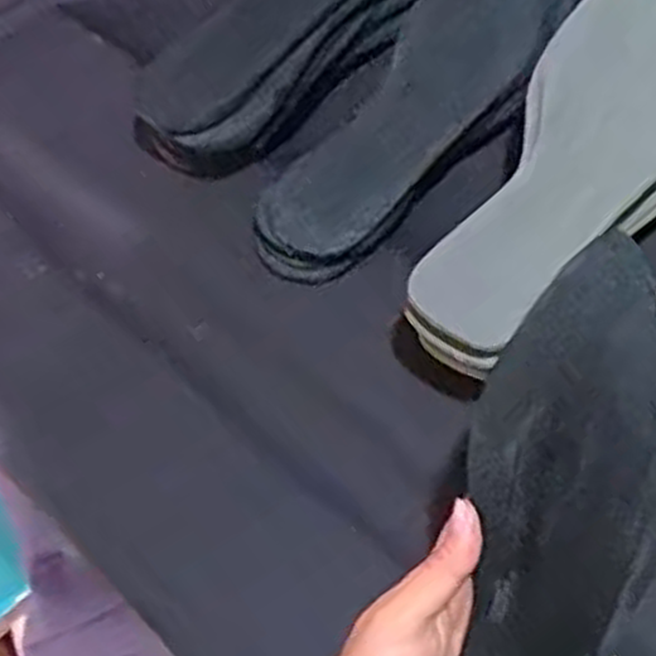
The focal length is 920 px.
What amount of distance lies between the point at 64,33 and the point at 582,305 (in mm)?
439

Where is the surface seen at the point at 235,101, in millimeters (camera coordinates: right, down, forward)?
(-46, -121, 536)

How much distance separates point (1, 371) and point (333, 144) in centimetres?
22.0

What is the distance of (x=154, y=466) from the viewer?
0.536 metres

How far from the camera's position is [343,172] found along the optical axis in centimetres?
52.7

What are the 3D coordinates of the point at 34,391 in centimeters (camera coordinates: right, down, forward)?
(-15.6, 3.8, 54.3)

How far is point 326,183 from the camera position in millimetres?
527

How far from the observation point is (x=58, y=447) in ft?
1.761

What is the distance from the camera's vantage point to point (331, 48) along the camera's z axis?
1.859 ft

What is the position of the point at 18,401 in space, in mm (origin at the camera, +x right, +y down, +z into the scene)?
(-164, 43, 541)

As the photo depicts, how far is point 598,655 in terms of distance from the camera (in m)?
0.335

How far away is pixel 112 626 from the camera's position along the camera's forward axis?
0.837m

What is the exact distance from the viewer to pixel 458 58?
22.69 inches

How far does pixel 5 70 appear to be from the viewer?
63.9 centimetres

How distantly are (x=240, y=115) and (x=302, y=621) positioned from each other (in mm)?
285

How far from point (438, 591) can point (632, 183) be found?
230mm
